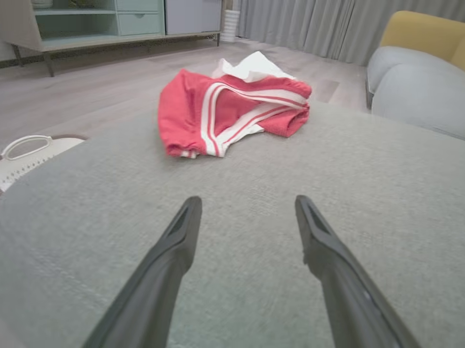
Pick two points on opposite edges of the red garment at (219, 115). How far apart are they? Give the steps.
Physical span ≈ 18.6 cm
Edge pixels: (158, 111), (304, 122)
Span in the image = sqrt((304 - 158)^2 + (122 - 111)^2) = 146 px
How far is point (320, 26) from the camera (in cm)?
311.9
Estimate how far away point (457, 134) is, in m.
0.537
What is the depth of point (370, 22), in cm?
287.9
